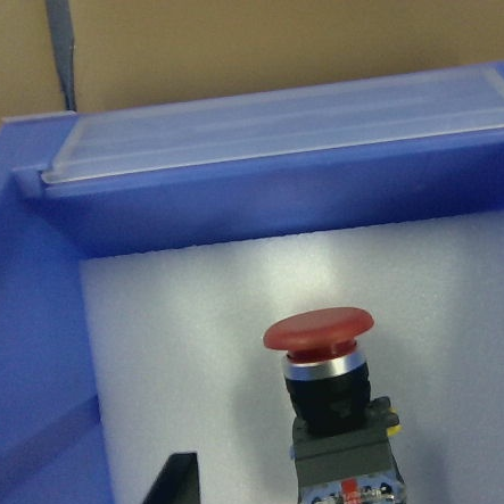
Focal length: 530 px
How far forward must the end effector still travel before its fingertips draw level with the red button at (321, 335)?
0.7 in.
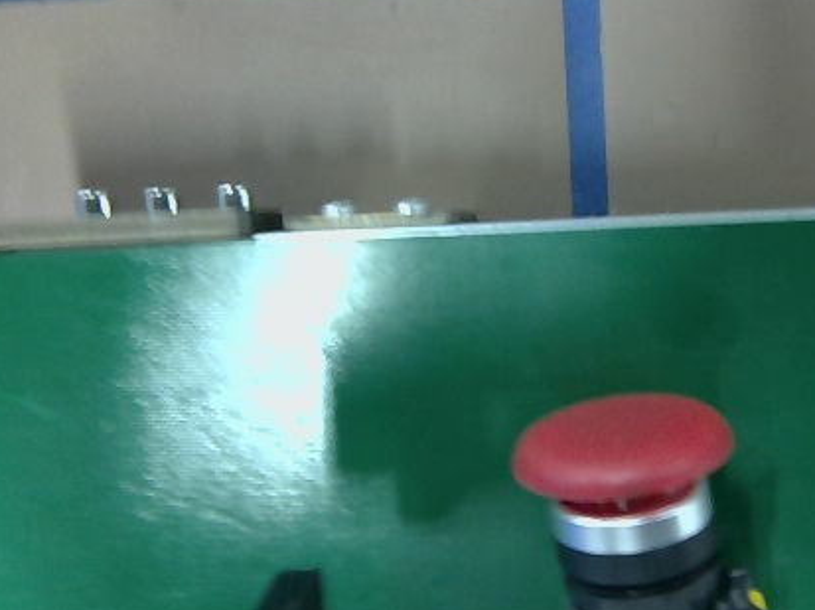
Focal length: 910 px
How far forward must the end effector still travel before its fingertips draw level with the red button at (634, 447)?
0.4 in.
